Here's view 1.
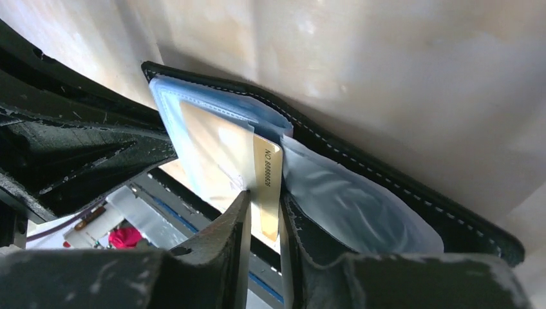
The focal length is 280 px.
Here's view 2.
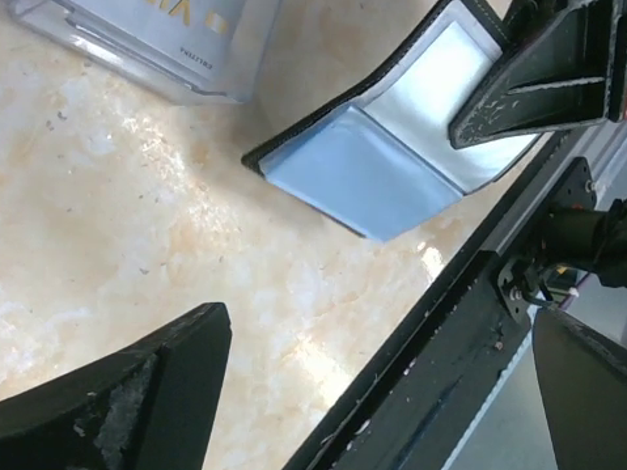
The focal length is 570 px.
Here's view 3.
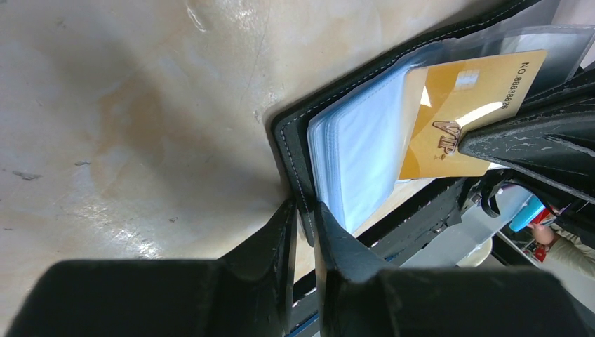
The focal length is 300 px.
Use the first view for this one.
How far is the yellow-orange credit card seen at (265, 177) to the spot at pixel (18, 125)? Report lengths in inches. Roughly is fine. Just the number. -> 4
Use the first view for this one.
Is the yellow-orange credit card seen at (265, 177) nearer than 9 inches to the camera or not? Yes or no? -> Yes.
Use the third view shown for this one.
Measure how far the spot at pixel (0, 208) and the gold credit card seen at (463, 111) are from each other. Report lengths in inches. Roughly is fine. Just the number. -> 7
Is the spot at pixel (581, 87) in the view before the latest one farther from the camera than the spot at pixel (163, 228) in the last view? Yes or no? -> Yes.
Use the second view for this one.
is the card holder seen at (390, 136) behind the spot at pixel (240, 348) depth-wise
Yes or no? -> No.
